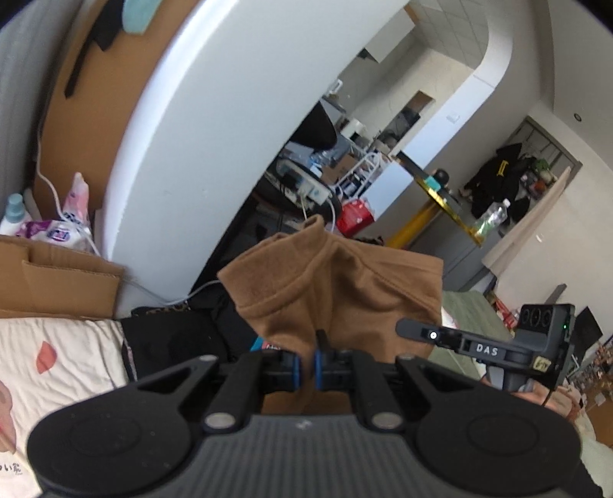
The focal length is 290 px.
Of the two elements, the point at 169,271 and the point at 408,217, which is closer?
the point at 169,271

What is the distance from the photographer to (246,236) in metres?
0.883

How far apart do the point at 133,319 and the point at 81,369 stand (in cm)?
18.1

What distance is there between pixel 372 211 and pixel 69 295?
2000 mm

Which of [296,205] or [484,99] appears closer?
[296,205]

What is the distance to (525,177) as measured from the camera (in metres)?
1.823

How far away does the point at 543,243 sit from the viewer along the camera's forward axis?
1779 millimetres

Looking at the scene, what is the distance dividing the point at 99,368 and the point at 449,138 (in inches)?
89.08

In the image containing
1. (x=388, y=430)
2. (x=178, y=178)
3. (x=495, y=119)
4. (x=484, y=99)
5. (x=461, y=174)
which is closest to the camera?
(x=388, y=430)

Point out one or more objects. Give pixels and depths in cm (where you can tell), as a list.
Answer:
- dark clothes (180, 337): 58.0 cm
- patterned bed sheet (58, 368)
- brown garment (333, 291)
- cardboard box (58, 284)

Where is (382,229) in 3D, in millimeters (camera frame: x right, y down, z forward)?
(637, -325, 2224)

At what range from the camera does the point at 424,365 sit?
83 millimetres

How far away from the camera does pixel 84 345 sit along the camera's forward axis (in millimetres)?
488

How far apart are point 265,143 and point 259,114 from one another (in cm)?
6.1

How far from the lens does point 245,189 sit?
534 millimetres

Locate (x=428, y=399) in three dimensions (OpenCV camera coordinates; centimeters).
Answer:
(3.2, 3.4, 6.3)

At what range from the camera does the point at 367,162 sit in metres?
2.116

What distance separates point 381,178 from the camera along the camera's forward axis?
2059 mm
